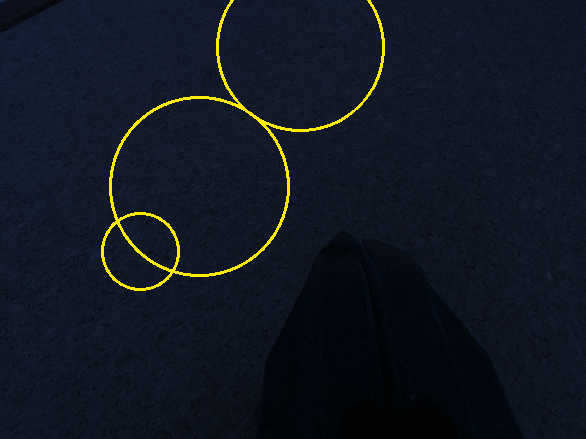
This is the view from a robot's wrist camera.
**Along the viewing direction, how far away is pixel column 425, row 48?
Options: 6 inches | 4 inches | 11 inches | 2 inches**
6 inches

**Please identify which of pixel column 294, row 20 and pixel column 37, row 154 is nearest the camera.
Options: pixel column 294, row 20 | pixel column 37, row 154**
pixel column 37, row 154

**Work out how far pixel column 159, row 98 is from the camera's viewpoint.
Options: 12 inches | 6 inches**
6 inches

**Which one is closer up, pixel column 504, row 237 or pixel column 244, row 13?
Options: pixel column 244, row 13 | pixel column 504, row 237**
pixel column 504, row 237

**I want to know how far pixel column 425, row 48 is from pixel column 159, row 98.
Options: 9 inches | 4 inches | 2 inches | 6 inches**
4 inches

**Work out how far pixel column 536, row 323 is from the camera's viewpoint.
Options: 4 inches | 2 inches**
4 inches

